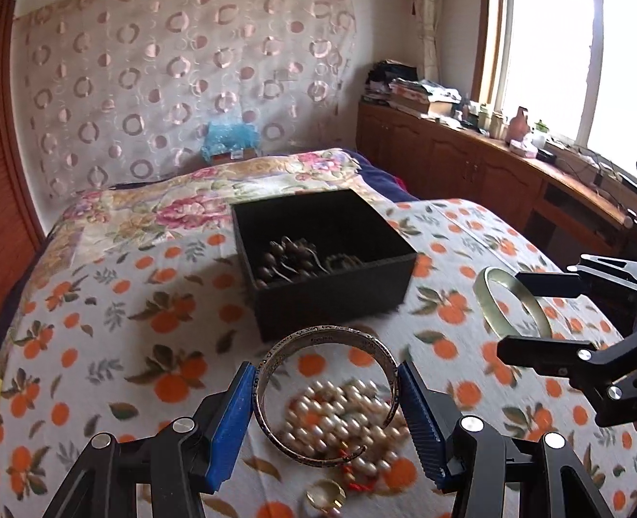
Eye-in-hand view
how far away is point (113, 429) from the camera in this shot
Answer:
14.5 cm
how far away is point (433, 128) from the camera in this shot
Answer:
151.1 cm
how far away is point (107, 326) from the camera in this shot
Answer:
21.7 cm
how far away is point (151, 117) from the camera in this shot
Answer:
154.2 cm
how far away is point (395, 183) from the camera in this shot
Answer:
126.3 cm
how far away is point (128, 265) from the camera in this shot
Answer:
28.8 cm
